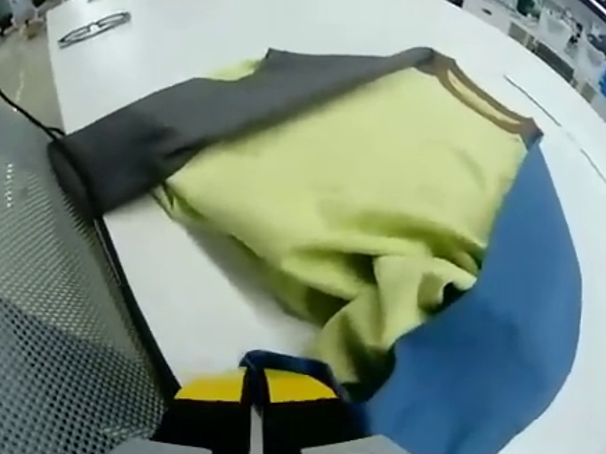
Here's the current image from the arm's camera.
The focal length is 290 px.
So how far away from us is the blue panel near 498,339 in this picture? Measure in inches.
Looks like 3.6 in.
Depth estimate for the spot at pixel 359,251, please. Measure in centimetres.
Roughly 12.0 cm.
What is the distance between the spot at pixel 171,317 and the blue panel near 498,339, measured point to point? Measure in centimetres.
Around 14.3 cm.
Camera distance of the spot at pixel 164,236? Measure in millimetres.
Its depth is about 146 mm.
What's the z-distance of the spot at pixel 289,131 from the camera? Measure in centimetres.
19.1 cm.
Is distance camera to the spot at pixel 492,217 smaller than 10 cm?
nope
